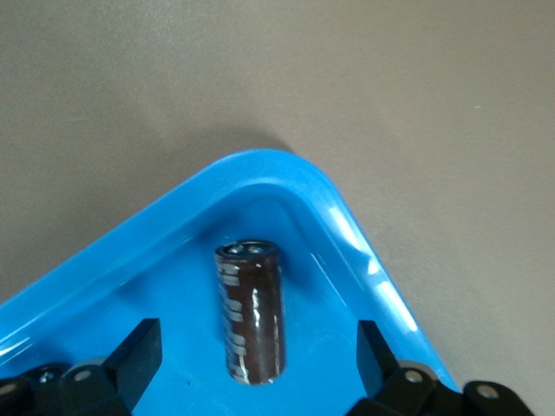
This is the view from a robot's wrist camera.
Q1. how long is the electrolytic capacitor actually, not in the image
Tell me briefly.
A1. Approximately 0.06m.

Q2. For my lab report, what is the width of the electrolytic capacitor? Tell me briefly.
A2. 0.03m or so.

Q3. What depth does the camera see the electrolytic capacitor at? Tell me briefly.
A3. Somewhere near 0.14m.

